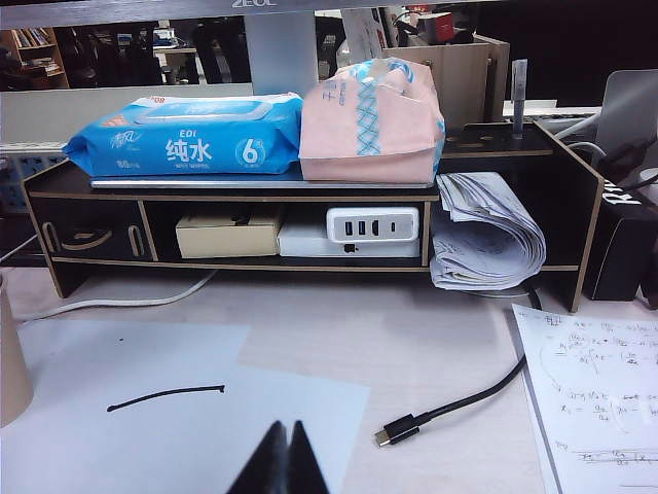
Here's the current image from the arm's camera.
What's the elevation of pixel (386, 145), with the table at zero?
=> 14.9 centimetres.
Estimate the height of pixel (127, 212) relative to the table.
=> 9.2 centimetres.
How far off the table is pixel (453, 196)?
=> 10.7 centimetres.
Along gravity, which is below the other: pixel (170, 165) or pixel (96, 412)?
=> Pixel (96, 412).
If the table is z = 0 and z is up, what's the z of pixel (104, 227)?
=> 7.7 centimetres.
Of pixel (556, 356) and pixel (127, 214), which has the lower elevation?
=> Pixel (556, 356).
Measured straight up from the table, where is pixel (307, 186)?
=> 11.5 centimetres.
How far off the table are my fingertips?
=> 16.5 centimetres.
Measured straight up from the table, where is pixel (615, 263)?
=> 4.1 centimetres.
